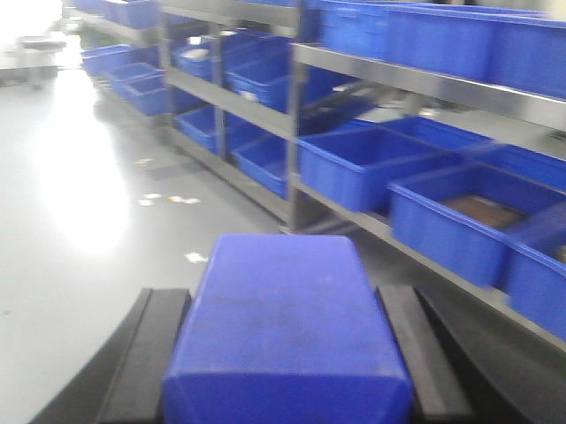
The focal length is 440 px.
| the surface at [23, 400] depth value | 137 cm. |
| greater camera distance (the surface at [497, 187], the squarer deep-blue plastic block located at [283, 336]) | The surface at [497, 187]. |
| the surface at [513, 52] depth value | 102 cm. |
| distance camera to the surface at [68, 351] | 154 cm. |
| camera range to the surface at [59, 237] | 207 cm. |
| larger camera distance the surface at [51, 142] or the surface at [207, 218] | The surface at [51, 142]. |
